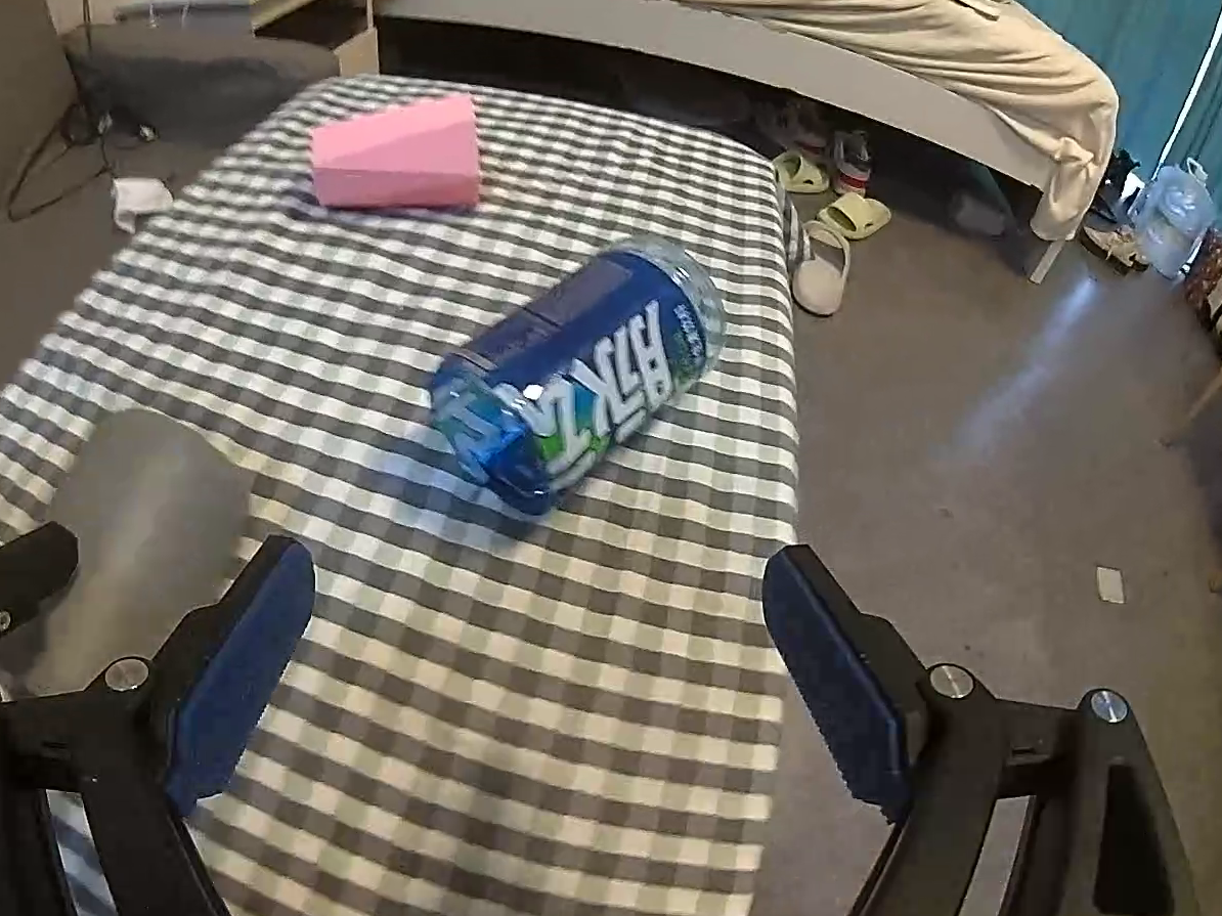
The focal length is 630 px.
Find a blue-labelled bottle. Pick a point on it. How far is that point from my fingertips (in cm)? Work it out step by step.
Where the fingertips would meet: pixel (545, 546), depth ≈ 12.9 cm
Blue-labelled bottle: pixel (583, 362), depth ≈ 21.2 cm
Forward = object depth - fingertip depth = 21.2 - 12.9 = 8.3 cm
Right of the fingertips ≈ 1.3 cm
Down from the fingertips ≈ -4.0 cm
Straight-line distance = sqrt(forward^2 + right^2 + down^2) = sqrt(8.3^2 + 1.3^2 + (-4.0)^2) = 9.3 cm
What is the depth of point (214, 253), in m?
0.329
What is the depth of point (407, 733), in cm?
18.3
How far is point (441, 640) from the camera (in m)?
0.207
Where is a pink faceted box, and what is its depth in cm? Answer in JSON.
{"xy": [413, 155], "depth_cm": 33.3}
